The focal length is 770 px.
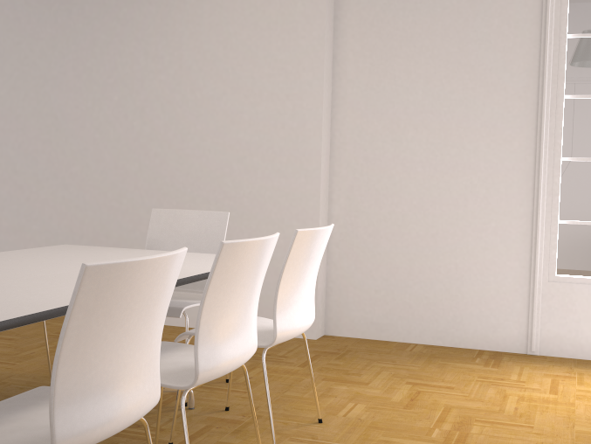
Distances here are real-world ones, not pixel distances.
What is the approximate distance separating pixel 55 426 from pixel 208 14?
166 inches

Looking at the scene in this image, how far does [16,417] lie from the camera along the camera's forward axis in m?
2.10

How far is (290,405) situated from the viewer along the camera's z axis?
385cm

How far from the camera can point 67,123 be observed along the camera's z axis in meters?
6.02

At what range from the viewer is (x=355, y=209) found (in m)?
5.44

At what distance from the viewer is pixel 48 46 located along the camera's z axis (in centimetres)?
605

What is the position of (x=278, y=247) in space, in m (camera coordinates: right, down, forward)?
(-0.11, 0.18, 5.46)

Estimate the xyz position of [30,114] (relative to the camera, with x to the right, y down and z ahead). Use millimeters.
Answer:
(-2049, -831, 6134)

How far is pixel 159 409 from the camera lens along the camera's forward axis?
310cm

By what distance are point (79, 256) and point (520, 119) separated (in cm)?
293

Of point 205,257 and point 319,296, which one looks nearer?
point 205,257

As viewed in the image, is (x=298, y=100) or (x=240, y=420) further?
(x=298, y=100)

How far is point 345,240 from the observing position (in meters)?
5.47

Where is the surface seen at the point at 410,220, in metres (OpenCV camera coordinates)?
(0.80, -0.01, 5.30)

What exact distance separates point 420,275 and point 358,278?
45 centimetres

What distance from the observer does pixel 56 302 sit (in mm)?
2440

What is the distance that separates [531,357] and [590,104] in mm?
1684

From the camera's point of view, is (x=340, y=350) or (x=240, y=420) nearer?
(x=240, y=420)

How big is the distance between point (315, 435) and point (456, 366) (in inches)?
62.0

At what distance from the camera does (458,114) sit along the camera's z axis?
515 centimetres

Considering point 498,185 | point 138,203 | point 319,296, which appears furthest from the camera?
point 138,203

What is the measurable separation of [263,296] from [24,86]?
99.4 inches

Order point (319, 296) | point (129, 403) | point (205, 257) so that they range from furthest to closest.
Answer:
1. point (319, 296)
2. point (205, 257)
3. point (129, 403)
